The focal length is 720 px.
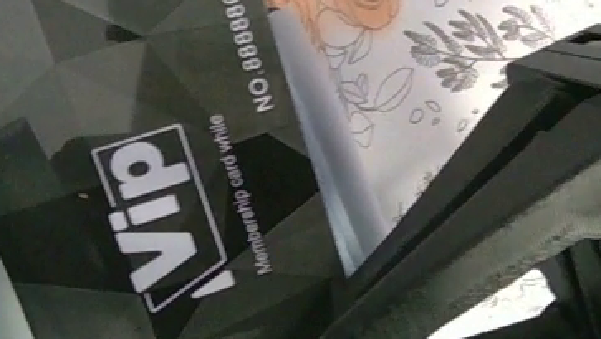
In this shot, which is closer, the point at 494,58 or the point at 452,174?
the point at 452,174

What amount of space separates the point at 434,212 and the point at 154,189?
50 mm

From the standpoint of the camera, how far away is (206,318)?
0.126 m

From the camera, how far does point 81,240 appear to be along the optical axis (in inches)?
4.71

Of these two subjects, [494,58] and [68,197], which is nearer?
[68,197]

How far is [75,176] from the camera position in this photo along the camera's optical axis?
11.7 centimetres

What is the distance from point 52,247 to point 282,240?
3.7 centimetres

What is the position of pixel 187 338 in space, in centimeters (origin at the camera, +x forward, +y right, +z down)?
(12.7, -1.9, 2.9)

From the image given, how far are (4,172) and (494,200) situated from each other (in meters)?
0.079

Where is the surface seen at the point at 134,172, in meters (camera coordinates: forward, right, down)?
(0.118, -0.027, 0.000)

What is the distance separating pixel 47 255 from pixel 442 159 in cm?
12.5

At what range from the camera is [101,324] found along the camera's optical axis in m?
0.124

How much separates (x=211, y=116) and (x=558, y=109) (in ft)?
0.208

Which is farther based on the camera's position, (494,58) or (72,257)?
(494,58)

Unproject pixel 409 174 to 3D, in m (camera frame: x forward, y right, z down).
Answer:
(0.201, 0.031, 0.001)

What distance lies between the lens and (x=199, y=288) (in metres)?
0.124

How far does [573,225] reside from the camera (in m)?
0.109

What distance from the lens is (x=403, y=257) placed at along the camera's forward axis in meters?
0.129

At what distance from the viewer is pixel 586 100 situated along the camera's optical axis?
11.8 cm

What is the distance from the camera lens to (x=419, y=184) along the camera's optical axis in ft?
0.666

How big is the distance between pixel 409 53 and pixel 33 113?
0.395ft
